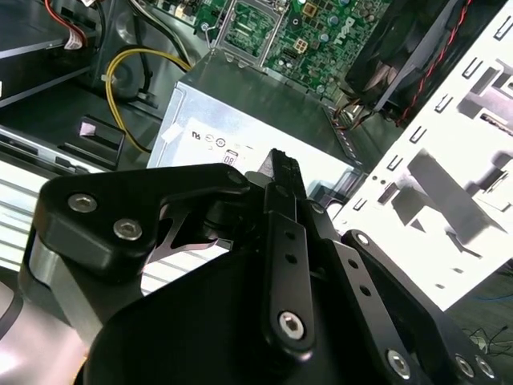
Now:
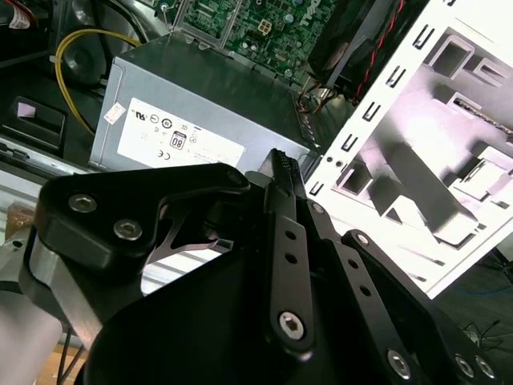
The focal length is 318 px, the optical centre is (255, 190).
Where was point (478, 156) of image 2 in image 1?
[502, 169]
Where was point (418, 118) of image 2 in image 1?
[443, 131]
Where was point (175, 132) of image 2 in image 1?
[227, 151]
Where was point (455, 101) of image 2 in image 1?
[482, 116]
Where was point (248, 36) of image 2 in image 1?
[284, 54]
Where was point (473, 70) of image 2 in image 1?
[500, 87]
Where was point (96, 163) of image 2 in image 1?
hidden
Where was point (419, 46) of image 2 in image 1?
[467, 76]
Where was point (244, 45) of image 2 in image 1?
[280, 62]
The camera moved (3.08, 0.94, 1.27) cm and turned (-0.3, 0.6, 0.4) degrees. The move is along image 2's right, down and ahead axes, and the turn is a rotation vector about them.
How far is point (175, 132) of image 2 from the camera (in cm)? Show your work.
Match in image 1: (227, 151)
Lens distortion: small
Without the rotation = (227, 151) rotated by (0.3, -0.6, -0.4) degrees = (223, 149)
Disparity in x = 223 - 175 = 48 px
Pixels from centre = 223 - 255 = -32 px
Depth = (focal length × move right - pixels from centre × move ahead) / disparity = (318 × 3.08 - (-32) × 1.27) / 48 = (979.44 - (-40.64)) / 48 = 1020.08 / 48 = 21.3 cm
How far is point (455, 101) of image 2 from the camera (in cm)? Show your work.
Match in image 1: (482, 116)
Lens distortion: small
Without the rotation = (482, 116) rotated by (0.3, -0.6, -0.4) degrees = (477, 113)
Disparity in x = 477 - 455 = 22 px
Pixels from centre = 477 - 255 = 222 px
Depth = (focal length × move right - pixels from centre × move ahead) / disparity = (318 × 3.08 - 222 × 1.27) / 22 = (979.44 - 281.94) / 22 = 697.5 / 22 = 31.7 cm
